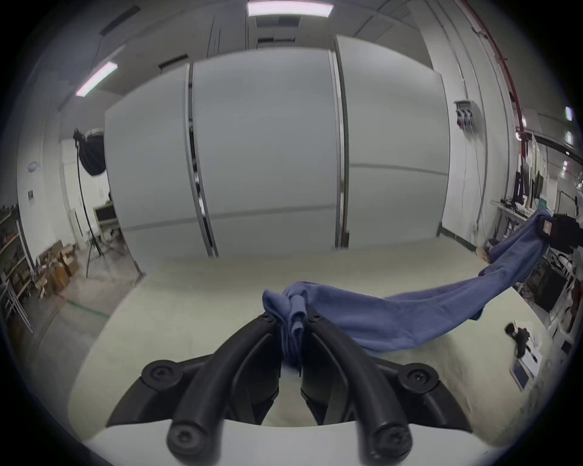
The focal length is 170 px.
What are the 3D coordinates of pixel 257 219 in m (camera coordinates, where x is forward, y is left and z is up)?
(1.217, 0.242, 0.100)

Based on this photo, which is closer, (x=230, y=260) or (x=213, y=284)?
(x=213, y=284)

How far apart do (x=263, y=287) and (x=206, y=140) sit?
99.8 centimetres

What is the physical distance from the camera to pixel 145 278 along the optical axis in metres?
0.69

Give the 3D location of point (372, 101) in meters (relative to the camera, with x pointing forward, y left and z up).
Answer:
(0.908, -0.574, 0.945)

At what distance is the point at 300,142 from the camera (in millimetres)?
1027

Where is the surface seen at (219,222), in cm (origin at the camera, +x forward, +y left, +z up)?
(119.5, 52.6, 8.4)

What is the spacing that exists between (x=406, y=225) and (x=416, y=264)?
0.81 meters

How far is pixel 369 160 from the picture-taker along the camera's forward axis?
1.09m

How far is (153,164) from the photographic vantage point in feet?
3.10

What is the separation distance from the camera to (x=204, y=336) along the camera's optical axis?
1.441 feet

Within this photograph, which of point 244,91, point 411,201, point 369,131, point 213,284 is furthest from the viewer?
point 411,201

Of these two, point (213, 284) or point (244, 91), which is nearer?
point (213, 284)

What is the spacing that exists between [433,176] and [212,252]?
2054 mm

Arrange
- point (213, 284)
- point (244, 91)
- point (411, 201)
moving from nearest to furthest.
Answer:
point (213, 284)
point (244, 91)
point (411, 201)

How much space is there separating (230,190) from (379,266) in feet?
3.33

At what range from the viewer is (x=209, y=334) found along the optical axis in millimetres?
448

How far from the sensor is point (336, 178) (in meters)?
1.15

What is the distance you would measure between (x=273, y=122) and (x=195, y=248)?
1096mm

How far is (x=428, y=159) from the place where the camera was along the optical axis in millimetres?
1109

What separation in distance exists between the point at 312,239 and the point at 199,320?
99.2cm

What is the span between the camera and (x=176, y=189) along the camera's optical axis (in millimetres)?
1049
